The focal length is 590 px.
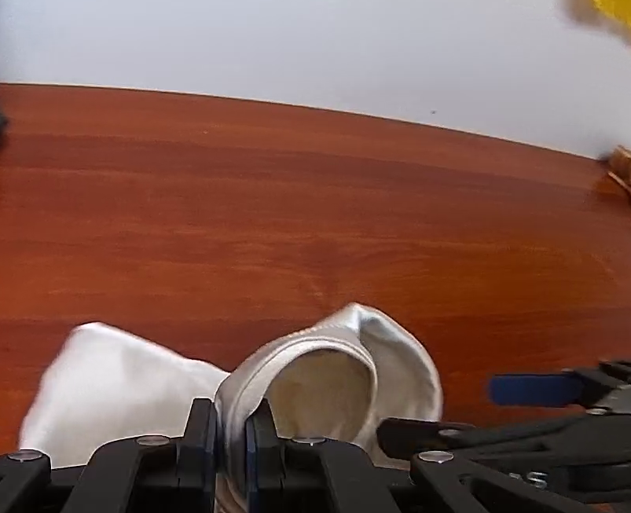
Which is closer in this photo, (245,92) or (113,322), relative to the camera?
(113,322)

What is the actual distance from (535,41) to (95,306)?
708 mm

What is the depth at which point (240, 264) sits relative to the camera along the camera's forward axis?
1.672 ft

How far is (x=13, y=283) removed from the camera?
0.411 metres

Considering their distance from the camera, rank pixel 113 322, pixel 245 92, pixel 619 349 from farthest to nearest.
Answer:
1. pixel 245 92
2. pixel 619 349
3. pixel 113 322

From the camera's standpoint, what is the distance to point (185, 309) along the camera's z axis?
1.484 ft

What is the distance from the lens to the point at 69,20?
0.576m

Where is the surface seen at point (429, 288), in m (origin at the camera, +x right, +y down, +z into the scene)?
(0.111, 0.031, 0.571)

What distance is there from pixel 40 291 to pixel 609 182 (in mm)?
928

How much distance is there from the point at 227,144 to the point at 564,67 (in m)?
0.559

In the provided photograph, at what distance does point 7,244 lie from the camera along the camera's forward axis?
43.5 centimetres

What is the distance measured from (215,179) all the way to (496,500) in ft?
1.727

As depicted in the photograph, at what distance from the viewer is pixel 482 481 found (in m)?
0.090

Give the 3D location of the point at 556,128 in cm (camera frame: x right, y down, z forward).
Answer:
(41.2, -21.5, 93.5)

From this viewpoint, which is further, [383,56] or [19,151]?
[383,56]

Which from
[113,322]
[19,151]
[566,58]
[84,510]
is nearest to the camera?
[84,510]

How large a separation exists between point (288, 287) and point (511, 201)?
1.309 feet

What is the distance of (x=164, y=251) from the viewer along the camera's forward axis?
490 mm

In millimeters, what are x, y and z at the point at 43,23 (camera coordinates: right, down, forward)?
(-290, -260, 566)

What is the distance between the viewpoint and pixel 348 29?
700 mm

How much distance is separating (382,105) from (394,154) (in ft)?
0.322

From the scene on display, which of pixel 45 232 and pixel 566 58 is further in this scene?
pixel 566 58

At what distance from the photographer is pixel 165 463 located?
102 millimetres
